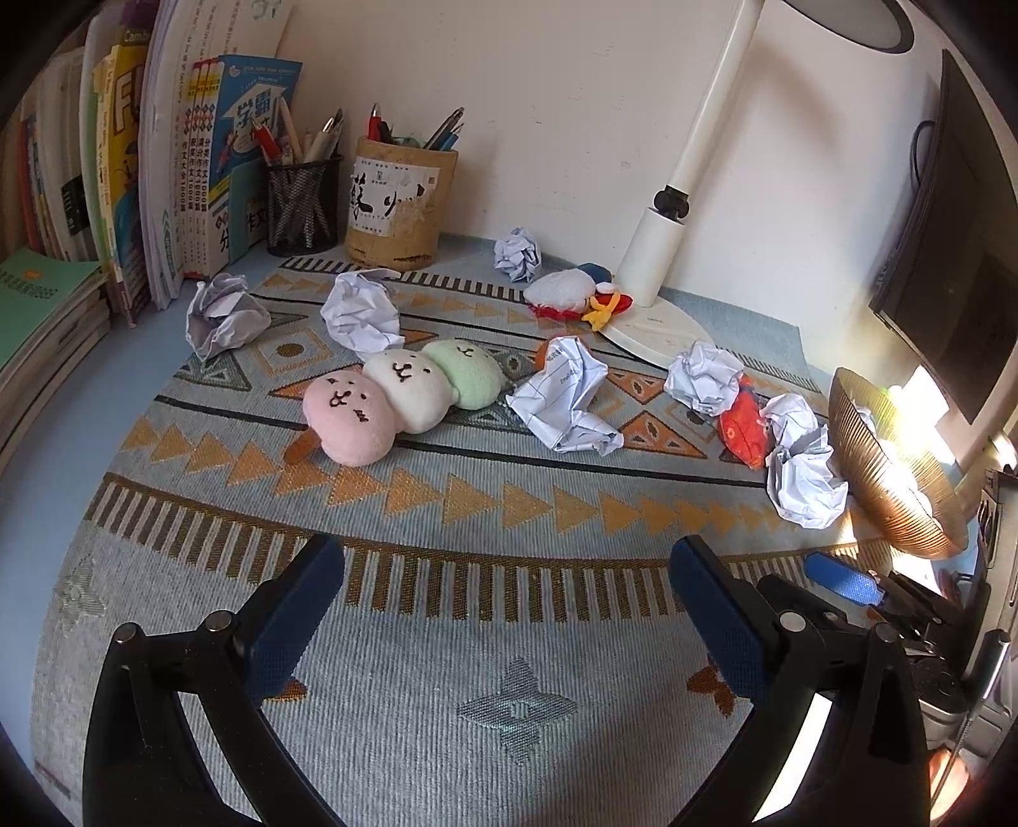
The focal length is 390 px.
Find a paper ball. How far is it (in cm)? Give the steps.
Position in the image: (567, 401)
Edges: (539, 371), (620, 448)
Apparent size = √((620 − 539)² + (448 − 371)²) = 112 px
Real size ≈ 6.2 cm
Depth = focal length × real size / apparent size = 390 × 6.2 / 112 = 21.6 cm
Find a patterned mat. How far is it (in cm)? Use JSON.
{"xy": [484, 643], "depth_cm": 13.4}
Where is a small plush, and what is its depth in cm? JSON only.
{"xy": [573, 293], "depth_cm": 31.1}
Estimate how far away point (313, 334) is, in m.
0.242
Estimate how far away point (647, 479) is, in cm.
22.1
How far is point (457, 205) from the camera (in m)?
0.380
